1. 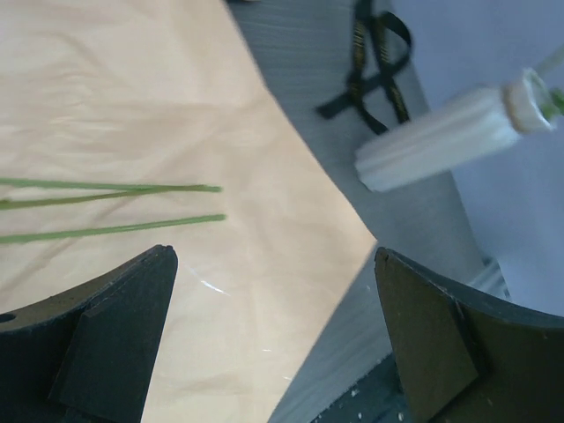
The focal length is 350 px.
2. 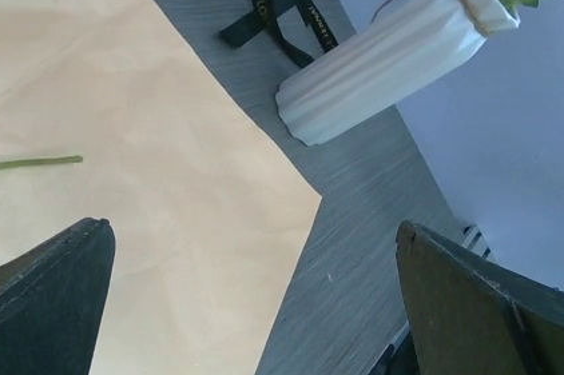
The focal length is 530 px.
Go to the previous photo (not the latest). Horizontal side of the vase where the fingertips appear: left
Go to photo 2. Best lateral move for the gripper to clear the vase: left.
